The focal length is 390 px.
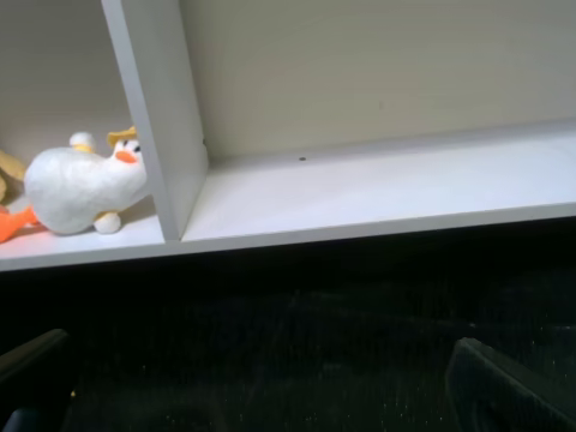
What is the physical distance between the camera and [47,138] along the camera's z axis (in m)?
0.42

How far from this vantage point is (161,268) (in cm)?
44.4

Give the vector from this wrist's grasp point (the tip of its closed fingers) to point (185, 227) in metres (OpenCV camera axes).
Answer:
(-0.081, -0.022, 0.229)

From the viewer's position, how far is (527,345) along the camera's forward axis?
30.2 cm

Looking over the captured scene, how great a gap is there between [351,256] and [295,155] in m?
0.13

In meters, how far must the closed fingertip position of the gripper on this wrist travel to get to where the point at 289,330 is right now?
0.25

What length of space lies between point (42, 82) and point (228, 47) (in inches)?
7.83

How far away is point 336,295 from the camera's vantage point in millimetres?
373

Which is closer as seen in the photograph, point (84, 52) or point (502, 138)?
point (84, 52)

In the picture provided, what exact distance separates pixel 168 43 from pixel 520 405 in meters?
0.36

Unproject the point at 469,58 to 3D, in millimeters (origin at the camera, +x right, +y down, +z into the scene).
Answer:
(194, -169, 434)

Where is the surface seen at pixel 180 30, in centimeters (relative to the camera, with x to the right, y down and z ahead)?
(-11.0, -18.9, 39.5)

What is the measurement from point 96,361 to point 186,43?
32.5 centimetres

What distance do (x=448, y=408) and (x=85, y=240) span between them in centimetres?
30.3

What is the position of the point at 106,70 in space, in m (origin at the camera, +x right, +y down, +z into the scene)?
(-0.187, -0.150, 0.392)

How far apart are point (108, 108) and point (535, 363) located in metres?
0.44

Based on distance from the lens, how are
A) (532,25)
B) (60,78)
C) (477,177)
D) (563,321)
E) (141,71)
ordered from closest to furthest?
1. (141,71)
2. (563,321)
3. (477,177)
4. (60,78)
5. (532,25)

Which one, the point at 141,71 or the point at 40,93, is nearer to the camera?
the point at 141,71

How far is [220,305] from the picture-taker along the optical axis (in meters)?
0.38

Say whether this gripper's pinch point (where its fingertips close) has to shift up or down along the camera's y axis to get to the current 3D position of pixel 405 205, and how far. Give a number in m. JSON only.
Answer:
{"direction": "up", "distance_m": 0.040}

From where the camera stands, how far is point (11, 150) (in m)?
0.42

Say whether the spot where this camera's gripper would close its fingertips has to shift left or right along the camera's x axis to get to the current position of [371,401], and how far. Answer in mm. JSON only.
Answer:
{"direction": "right", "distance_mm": 63}

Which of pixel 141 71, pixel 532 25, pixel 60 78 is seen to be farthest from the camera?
pixel 532 25

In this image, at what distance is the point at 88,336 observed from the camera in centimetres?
35.3

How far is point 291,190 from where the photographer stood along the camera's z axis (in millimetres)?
381

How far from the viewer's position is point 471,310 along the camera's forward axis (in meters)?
0.34

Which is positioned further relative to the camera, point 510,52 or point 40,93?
point 510,52
